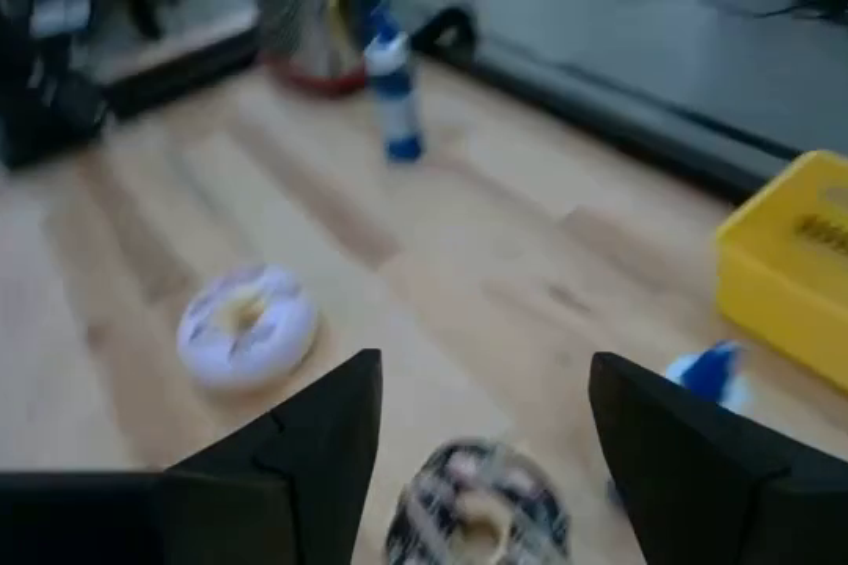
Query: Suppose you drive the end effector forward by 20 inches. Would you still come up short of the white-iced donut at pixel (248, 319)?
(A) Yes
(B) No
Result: B
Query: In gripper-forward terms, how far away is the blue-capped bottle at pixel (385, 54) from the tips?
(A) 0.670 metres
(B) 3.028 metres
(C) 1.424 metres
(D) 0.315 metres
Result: D
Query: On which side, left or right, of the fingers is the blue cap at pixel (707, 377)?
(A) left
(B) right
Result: B
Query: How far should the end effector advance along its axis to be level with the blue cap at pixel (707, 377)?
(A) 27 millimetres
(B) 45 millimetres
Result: B
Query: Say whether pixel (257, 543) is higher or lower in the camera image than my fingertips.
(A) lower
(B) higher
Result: A
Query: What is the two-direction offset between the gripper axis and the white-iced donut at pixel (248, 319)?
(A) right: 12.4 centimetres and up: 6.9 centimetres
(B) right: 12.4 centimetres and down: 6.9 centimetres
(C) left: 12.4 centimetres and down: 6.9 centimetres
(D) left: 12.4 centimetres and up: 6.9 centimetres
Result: C
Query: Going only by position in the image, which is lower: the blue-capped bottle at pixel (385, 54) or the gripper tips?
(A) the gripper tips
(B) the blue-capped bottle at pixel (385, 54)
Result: A
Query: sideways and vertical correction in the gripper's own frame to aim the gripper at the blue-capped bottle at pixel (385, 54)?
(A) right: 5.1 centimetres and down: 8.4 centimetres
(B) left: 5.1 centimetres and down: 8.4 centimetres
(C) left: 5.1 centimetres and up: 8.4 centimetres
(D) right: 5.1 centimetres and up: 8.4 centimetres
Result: C
